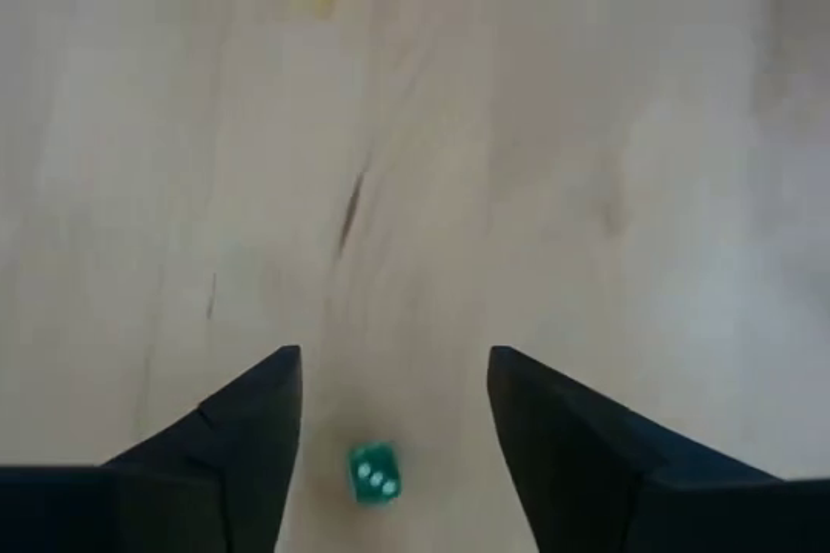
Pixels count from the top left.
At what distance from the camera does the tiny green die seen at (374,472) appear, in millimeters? I'd estimate 159mm.
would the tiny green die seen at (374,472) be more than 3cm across no
